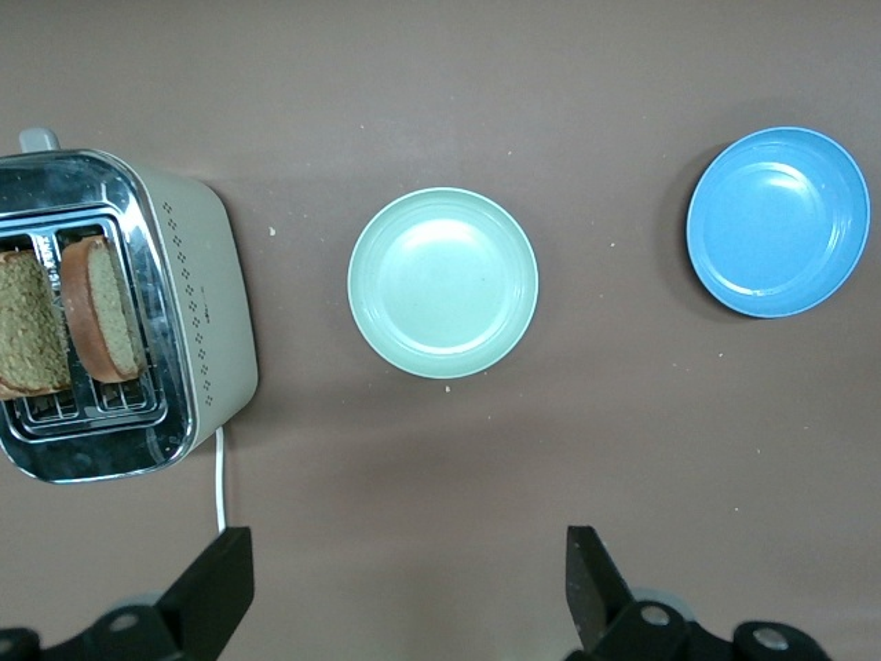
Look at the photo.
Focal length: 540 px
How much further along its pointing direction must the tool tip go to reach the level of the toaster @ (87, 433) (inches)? I'd say 9.4 inches.
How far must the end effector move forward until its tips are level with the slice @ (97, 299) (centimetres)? 19.7 centimetres or so.
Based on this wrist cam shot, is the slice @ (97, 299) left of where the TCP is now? yes
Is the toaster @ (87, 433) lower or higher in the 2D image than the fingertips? The toaster @ (87, 433) is higher in the 2D image.
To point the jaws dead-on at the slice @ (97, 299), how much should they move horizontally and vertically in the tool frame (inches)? Aligning the claw with the slice @ (97, 299) in the end effector's frame takes 8.8 inches to the left and 2.8 inches up.
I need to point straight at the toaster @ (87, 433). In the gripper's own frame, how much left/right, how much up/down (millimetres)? Go 265 millimetres to the left and 33 millimetres down.
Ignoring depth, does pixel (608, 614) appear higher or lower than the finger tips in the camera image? In the camera image, pixel (608, 614) appears lower than the finger tips.
